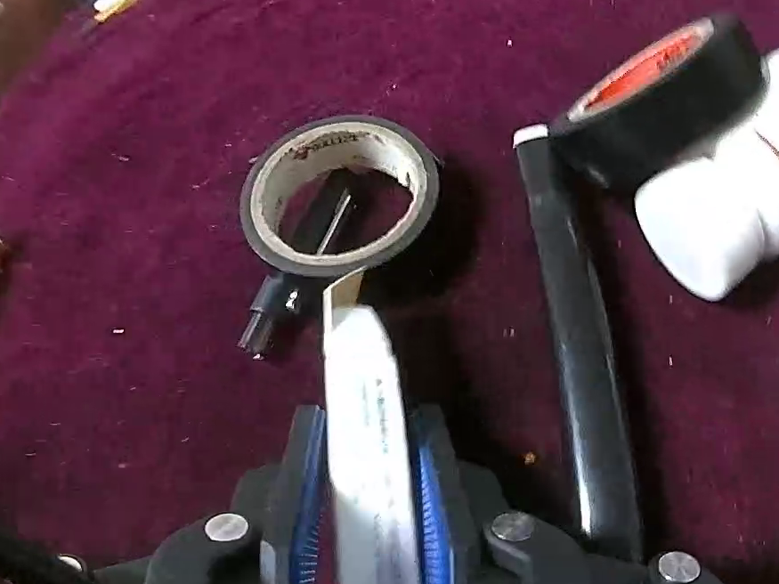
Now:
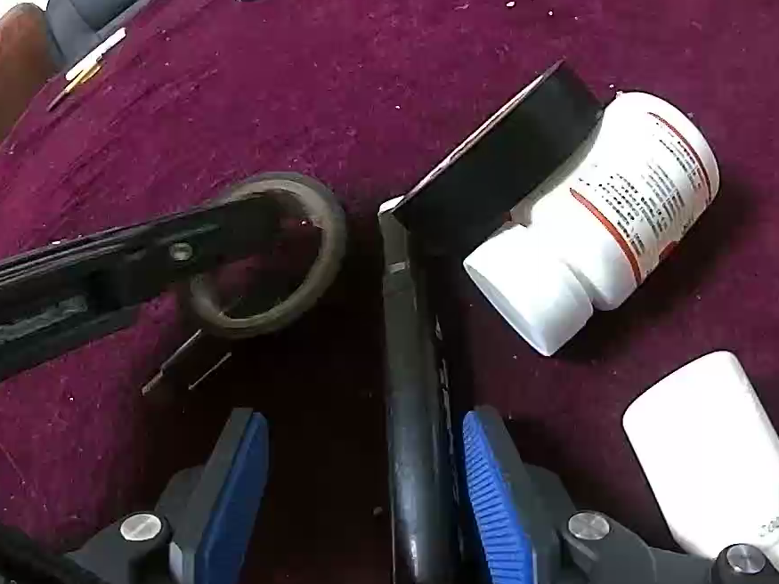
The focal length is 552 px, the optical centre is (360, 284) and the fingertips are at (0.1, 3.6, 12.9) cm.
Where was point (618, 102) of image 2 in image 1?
[778, 55]
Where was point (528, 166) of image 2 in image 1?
[705, 105]
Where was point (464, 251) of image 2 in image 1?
[630, 185]
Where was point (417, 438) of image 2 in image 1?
[584, 378]
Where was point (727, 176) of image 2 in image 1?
out of view
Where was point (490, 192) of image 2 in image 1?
[660, 129]
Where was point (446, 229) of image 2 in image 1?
[615, 160]
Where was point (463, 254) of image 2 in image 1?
[630, 187]
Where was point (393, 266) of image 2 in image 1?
[536, 199]
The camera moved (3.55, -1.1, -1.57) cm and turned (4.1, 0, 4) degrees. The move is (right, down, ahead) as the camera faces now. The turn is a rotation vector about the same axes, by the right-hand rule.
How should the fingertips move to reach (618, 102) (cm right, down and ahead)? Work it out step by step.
Match in image 1: (778, 55)
Lens distortion: too large to triangulate
Depth by eye ≈ 11.1 cm
Right of the camera ≈ 5.9 cm
Down from the camera ≈ -4.1 cm
From the fingertips = (right, down, depth) − fingertips = (5.9, -4.1, 11.1) − (0.1, 3.6, 12.9) = (5.8, -7.7, -1.8) cm
Between the fingers? no
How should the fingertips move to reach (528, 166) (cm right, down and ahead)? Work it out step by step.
Match in image 1: (705, 105)
Lens distortion: too large to triangulate
Depth by eye ≈ 11.1 cm
Right of the camera ≈ 3.6 cm
Down from the camera ≈ -2.5 cm
From the fingertips = (right, down, depth) − fingertips = (3.6, -2.5, 11.1) − (0.1, 3.6, 12.9) = (3.5, -6.1, -1.8) cm
Between the fingers? no
